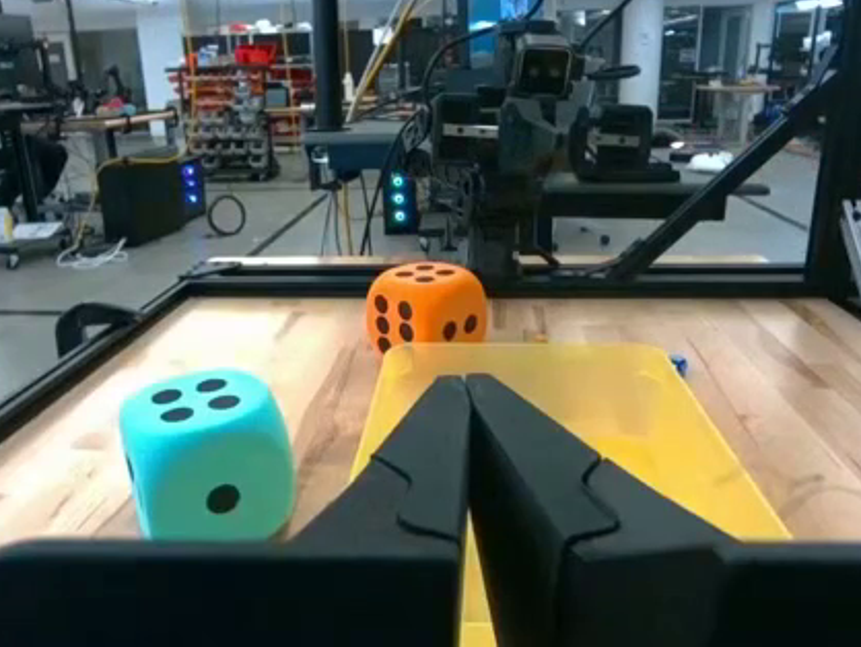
1. Dragging a cursor across the photo from the right edge to the left edge, which would it pass first, the orange die at pixel <425, 297> or the teal die at pixel <209, 460>?
The orange die
2. Reading the scene left to right like a line of text, which comes first, the orange die at pixel <425, 297> or the teal die at pixel <209, 460>?
The teal die
3. Suppose a leash fixed at the camera lets a toy go as far as the teal die at pixel <209, 460> at most. Could the toy get to the orange die at pixel <425, 297>?
No
4. Suppose a person claims the orange die at pixel <425, 297> is farther from the lens than the teal die at pixel <209, 460>. Is that person right or wrong?
Right
5. Suppose the robot wants the yellow tray at pixel <612, 392> dead centre in its view. Should it rotate the camera left or right?
Right
